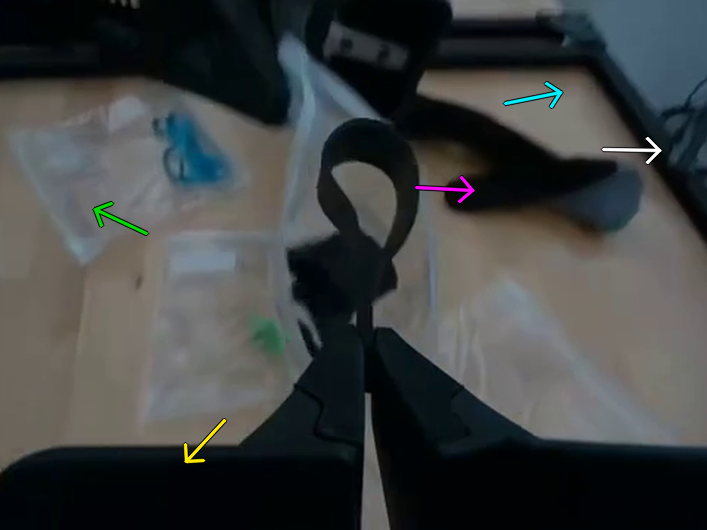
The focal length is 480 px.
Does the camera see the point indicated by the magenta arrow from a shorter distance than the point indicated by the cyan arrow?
Yes
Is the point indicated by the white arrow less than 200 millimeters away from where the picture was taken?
No
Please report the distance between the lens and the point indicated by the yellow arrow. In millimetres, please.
35 millimeters
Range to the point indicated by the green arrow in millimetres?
365 millimeters
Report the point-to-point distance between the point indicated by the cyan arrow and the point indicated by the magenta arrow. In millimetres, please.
210 millimeters
